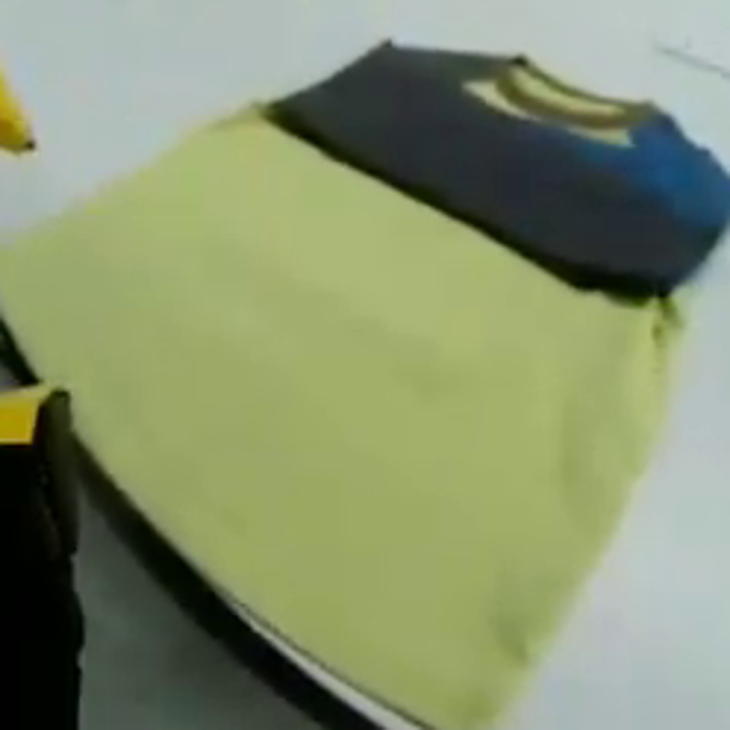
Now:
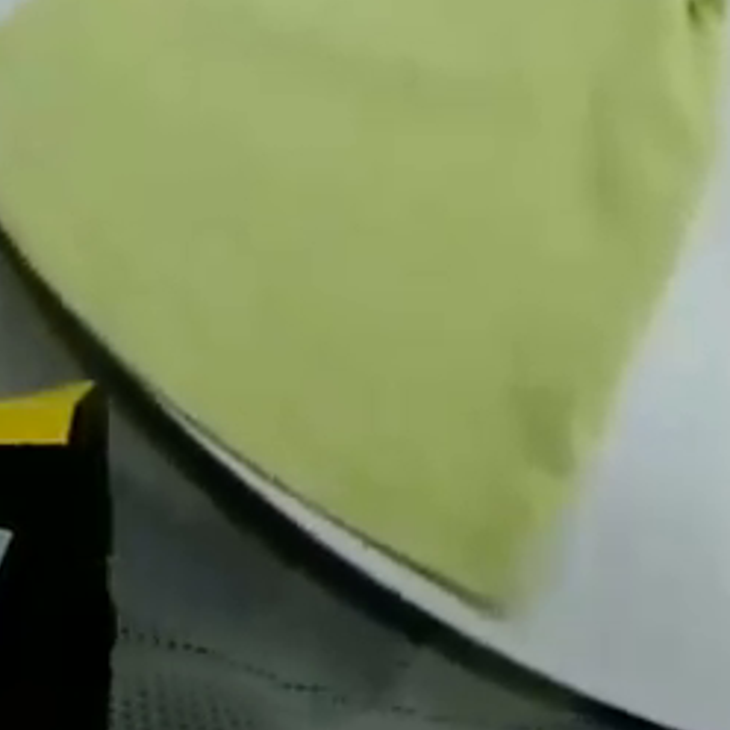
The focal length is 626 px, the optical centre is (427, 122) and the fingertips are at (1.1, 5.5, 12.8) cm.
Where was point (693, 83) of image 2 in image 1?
[649, 394]
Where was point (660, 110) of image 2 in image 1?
[619, 418]
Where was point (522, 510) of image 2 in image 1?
[486, 680]
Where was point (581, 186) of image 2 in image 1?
[549, 468]
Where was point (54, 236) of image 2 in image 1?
[110, 429]
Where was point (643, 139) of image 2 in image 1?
[601, 440]
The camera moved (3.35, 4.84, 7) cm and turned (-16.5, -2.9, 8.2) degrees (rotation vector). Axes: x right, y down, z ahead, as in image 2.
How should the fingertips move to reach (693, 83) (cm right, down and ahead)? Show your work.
Match in image 1: (649, 394)
Lens distortion: too large to triangulate
Depth by eye: about 21.6 cm
Right of the camera: about 9.8 cm
Down from the camera: about -1.4 cm
Offset = (right, down, depth) - fingertips = (9.8, -1.4, 21.6) - (1.1, 5.5, 12.8) = (8.7, -6.9, 8.8) cm
Is that point where the fingertips would close? no
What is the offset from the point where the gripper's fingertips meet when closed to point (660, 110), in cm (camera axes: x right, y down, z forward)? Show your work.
Match in image 1: (619, 418)
Lens distortion: too large to triangulate
Depth by eye: about 20.9 cm
Right of the camera: about 8.2 cm
Down from the camera: about -0.4 cm
Offset = (right, down, depth) - fingertips = (8.2, -0.4, 20.9) - (1.1, 5.5, 12.8) = (7.1, -5.9, 8.1) cm
Is that point where the fingertips would close? no
